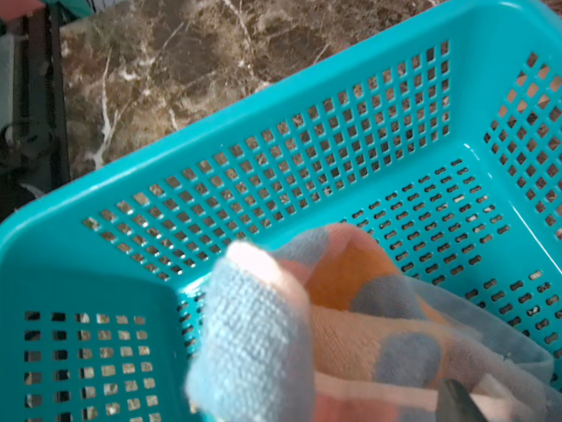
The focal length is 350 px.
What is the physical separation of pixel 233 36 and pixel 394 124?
0.241 meters

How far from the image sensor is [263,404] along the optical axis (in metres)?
0.085

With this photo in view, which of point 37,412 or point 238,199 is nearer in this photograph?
point 37,412

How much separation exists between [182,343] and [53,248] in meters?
0.102

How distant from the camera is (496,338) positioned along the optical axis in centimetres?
19.7

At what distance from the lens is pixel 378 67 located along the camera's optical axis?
0.205m

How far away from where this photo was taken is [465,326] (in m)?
0.197

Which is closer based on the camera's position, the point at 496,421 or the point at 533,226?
the point at 496,421

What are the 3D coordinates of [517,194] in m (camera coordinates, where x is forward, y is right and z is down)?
(0.227, 0.172, -0.011)

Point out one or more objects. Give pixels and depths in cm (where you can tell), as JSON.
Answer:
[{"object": "teal basket", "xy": [234, 128], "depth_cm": 21.3}, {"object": "light blue towel", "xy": [255, 344]}]

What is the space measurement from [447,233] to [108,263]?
0.234 meters

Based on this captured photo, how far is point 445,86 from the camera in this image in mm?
228

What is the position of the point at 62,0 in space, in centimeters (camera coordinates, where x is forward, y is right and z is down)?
(52.6, -28.1, -26.1)

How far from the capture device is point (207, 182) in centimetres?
23.4

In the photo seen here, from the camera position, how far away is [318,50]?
14.09 inches

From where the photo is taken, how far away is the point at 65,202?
0.735ft

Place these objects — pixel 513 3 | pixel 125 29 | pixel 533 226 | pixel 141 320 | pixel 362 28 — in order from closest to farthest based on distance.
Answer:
pixel 513 3 → pixel 533 226 → pixel 141 320 → pixel 362 28 → pixel 125 29

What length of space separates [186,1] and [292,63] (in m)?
0.183
